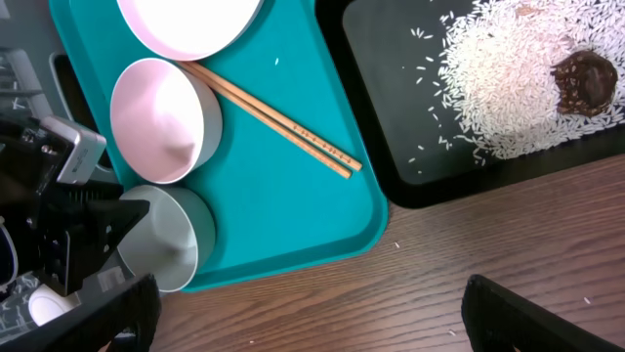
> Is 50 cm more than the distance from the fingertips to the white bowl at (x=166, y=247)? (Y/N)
Y
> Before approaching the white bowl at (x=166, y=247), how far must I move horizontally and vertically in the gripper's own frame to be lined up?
left: 17.7 cm, down: 17.1 cm
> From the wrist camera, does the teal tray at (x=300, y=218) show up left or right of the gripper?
left
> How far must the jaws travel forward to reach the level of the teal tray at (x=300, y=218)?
20.1 cm
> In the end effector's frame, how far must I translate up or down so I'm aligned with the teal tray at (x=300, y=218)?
down: 10.2 cm
